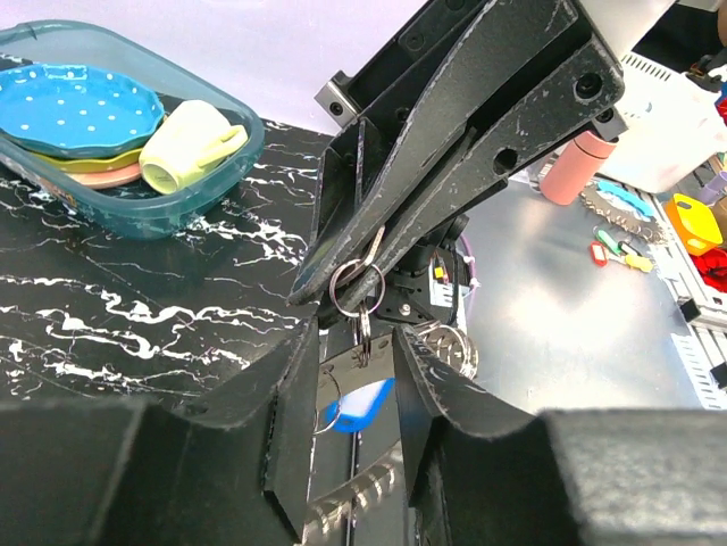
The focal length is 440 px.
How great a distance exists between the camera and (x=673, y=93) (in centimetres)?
92.7

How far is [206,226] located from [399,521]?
39.5 cm

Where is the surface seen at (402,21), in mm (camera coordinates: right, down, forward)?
(56, -381, 654)

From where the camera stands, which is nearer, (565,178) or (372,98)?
(372,98)

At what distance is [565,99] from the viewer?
0.453ft

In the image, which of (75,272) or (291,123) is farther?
(291,123)

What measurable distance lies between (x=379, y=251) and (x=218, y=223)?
0.462 meters

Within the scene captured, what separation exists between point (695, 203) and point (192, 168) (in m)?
2.631

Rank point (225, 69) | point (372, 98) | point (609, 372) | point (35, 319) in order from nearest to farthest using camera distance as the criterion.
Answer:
point (372, 98)
point (35, 319)
point (609, 372)
point (225, 69)

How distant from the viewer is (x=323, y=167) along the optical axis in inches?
7.00

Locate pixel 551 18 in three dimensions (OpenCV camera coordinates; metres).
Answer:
(0.054, -0.075, 0.127)

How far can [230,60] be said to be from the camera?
0.708 m

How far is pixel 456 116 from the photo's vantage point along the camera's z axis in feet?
0.458

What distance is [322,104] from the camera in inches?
7.41

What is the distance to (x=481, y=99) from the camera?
139 mm

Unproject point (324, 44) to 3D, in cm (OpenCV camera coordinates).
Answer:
(-6.3, -36.1, 68.4)

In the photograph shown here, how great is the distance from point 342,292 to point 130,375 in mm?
361

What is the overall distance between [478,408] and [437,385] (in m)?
0.016

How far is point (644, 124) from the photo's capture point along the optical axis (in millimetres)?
777

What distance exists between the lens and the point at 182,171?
1.701ft

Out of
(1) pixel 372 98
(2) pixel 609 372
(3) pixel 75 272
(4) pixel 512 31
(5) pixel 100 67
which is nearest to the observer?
(4) pixel 512 31

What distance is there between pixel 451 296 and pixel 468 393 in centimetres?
50.2

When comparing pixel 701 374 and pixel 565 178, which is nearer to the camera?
pixel 701 374
